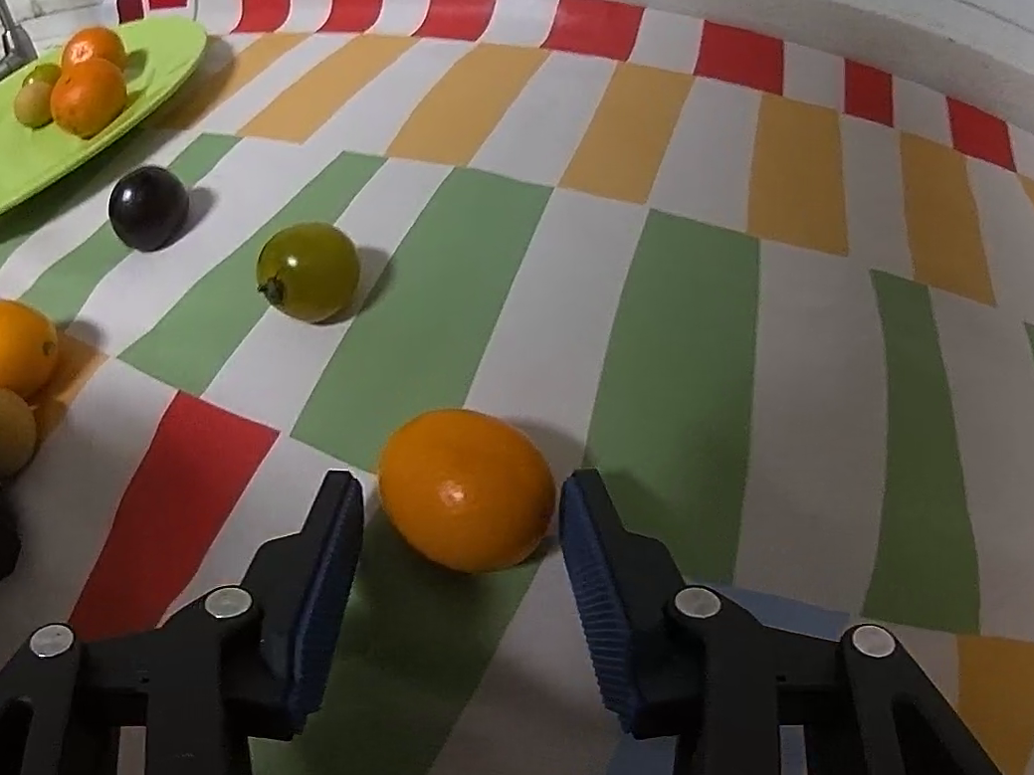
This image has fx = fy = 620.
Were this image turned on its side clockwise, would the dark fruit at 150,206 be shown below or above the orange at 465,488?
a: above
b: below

a

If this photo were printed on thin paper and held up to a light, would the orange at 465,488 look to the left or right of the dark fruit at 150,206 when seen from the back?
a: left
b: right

a

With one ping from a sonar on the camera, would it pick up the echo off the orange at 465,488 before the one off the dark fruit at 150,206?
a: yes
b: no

a

